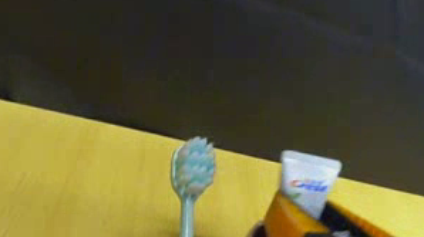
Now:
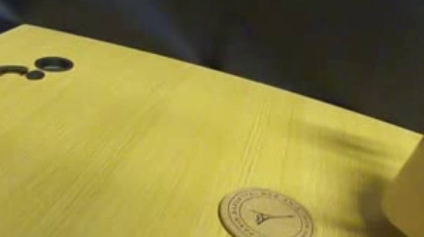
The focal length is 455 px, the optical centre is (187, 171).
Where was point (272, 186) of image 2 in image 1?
out of view
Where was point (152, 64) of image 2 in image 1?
out of view
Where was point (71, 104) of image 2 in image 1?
out of view
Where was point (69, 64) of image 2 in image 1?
out of view
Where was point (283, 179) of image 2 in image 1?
out of view
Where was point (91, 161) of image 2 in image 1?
out of view
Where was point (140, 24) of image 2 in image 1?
out of view
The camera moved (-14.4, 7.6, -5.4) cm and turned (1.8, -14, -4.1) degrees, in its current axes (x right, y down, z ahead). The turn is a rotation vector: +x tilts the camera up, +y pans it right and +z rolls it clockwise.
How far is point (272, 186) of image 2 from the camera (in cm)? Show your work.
Same point in image 1: out of view, so can't triangulate
Depth by eye ≈ 45.0 cm
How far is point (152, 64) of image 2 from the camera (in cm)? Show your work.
Same point in image 1: out of view, so can't triangulate
Depth by eye ≈ 66.3 cm
